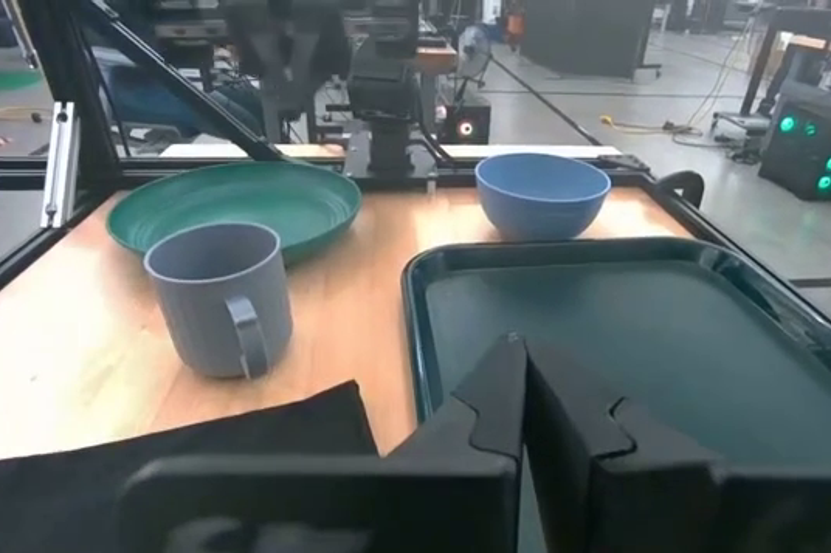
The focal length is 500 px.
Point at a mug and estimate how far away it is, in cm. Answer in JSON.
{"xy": [214, 265], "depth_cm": 37.9}
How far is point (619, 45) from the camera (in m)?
4.601
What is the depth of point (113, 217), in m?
0.500
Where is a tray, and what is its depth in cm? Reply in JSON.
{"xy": [703, 340], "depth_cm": 42.9}
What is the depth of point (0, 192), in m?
0.629
